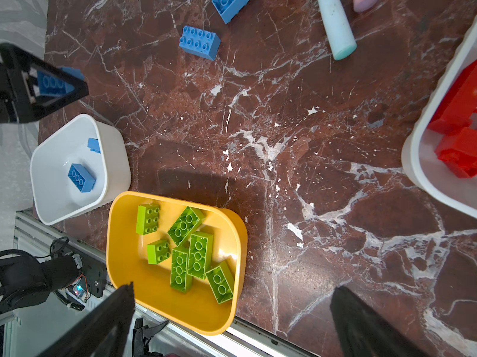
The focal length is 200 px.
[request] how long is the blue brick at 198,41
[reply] 6.7cm
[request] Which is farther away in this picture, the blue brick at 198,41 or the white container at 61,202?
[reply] The white container
